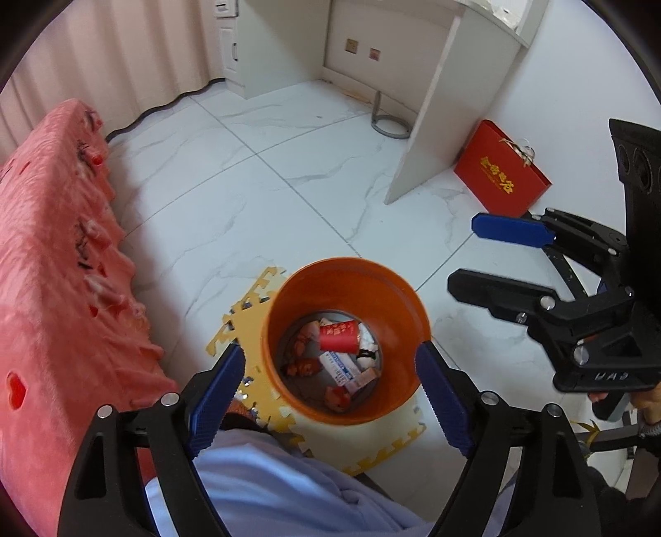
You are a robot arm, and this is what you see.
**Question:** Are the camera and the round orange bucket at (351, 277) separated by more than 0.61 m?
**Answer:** no

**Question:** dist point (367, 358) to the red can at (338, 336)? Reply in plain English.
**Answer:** It's about 0.089 m.

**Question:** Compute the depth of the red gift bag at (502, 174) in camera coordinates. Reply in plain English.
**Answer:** 0.749 m.

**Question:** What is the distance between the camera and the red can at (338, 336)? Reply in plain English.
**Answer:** The red can at (338, 336) sits about 0.520 m away.

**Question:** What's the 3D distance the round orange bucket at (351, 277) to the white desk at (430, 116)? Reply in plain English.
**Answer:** Looks like 0.503 m.

